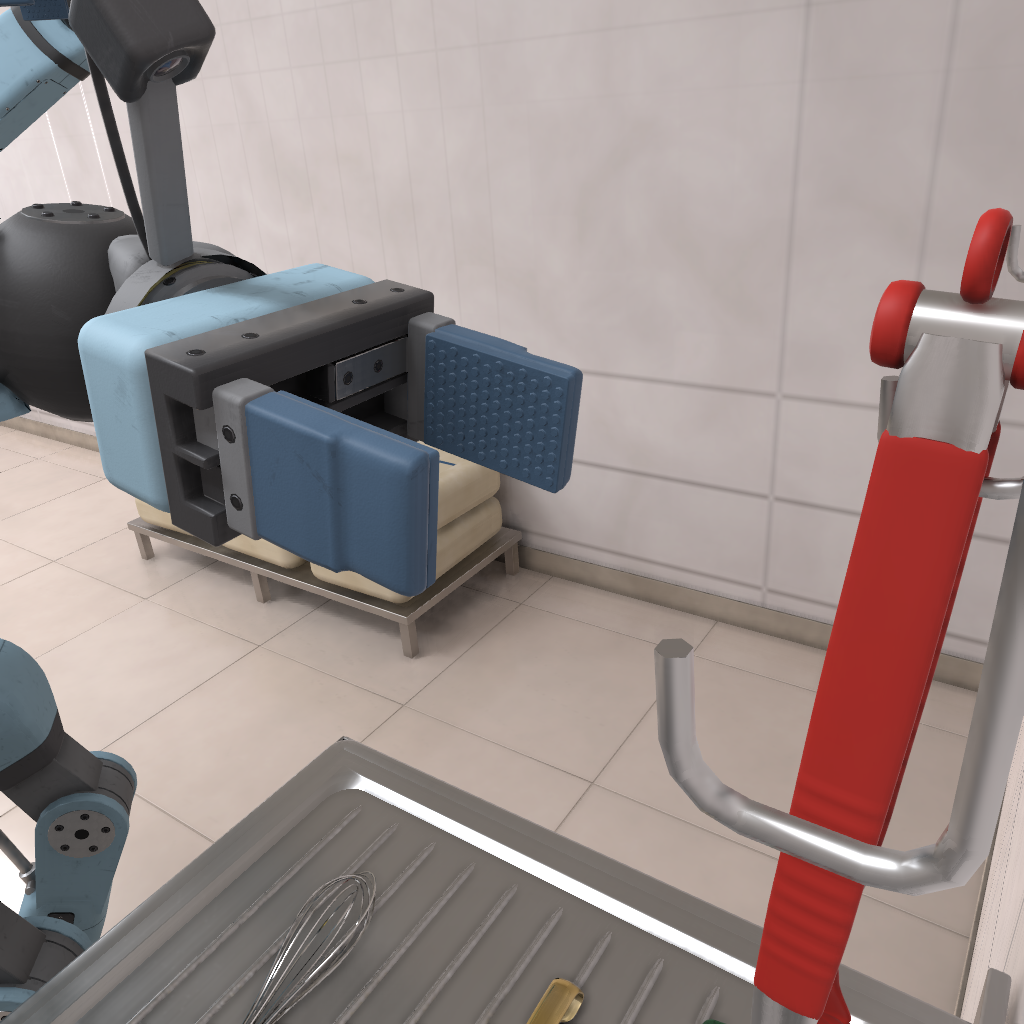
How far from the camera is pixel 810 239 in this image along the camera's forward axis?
6.705 ft

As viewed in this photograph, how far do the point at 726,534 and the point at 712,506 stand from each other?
9.5 cm

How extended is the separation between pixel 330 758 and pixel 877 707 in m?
0.775

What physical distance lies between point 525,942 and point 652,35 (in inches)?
81.82

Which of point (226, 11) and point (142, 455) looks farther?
point (226, 11)

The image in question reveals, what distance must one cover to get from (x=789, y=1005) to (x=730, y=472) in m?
2.290

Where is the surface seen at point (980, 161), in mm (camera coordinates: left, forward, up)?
(-997, 1792, 746)

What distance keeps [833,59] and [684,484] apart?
45.00 inches

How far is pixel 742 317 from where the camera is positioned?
7.264 feet

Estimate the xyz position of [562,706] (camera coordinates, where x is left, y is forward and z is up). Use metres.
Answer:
(-0.139, 2.314, -0.535)

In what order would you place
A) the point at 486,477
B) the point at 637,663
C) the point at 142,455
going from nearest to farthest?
1. the point at 142,455
2. the point at 637,663
3. the point at 486,477

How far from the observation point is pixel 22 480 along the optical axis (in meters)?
4.123

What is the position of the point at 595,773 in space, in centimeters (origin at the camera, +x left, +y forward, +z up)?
(-20.6, 207.6, -64.5)

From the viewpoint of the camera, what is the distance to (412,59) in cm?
245.9

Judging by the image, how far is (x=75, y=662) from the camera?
2.664 m

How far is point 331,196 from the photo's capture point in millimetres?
2839

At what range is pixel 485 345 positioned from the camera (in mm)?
254

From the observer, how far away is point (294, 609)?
286.6cm

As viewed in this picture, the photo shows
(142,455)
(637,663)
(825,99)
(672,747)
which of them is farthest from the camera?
(637,663)

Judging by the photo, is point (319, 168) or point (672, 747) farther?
point (319, 168)

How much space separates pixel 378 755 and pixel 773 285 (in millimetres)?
1713

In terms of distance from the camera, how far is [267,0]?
104.93 inches

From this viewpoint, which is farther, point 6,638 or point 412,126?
point 6,638
